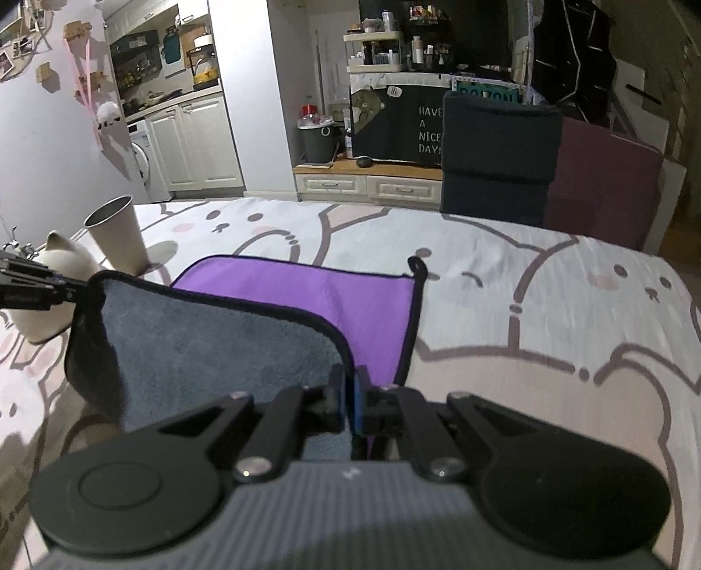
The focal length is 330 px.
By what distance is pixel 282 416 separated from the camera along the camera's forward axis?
3.11 inches

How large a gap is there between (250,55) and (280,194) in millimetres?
1020

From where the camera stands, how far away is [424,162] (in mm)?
1828

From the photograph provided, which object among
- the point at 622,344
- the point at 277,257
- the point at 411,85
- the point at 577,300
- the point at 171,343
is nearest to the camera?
the point at 171,343

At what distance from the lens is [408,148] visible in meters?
1.81

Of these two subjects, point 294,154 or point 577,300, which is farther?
point 294,154

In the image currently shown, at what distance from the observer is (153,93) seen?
226.5cm

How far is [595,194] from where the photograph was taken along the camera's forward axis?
1271 millimetres

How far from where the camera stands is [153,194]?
2516 mm

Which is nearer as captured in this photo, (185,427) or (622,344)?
(185,427)

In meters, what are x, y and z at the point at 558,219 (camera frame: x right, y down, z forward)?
(1.095, -0.416, 1.436)

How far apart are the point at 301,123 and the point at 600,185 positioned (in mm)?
1829

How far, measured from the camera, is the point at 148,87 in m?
2.25

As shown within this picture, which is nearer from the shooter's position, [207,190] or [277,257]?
[277,257]

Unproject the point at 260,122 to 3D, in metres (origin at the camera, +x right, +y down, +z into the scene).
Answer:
(-0.589, -1.149, 1.852)

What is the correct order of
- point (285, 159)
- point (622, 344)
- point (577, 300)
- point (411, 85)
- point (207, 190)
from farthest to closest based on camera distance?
point (207, 190) → point (285, 159) → point (411, 85) → point (577, 300) → point (622, 344)

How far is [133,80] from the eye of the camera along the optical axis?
218.1 cm

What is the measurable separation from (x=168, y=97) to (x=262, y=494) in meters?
3.03

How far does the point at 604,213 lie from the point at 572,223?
0.22 meters

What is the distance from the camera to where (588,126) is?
3.504ft

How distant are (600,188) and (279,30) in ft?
6.68

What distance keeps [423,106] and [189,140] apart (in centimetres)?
174.7

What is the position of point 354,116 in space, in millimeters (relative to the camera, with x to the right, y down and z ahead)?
(19, -1111, 1783)
